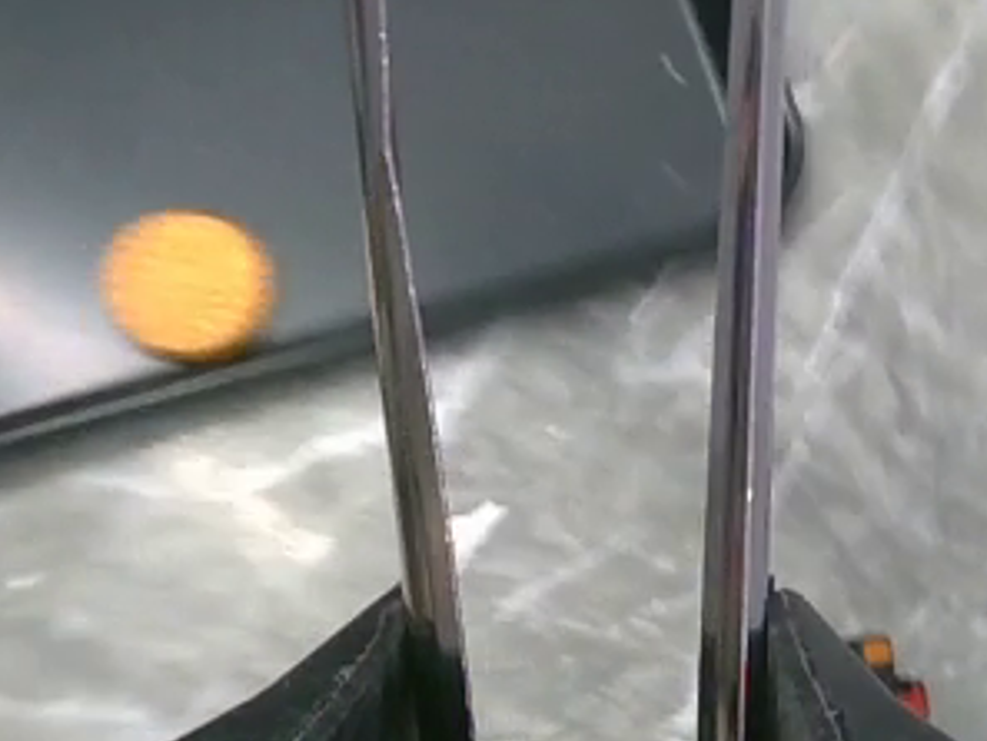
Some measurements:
Bucketing x into two bins where bin 0 is the left half, which does the round orange biscuit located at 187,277 fall in, column 1 or column 0?
Answer: column 0
Does the black tray located at 74,31 appear somewhere other than left of the photo's centre?
Answer: no
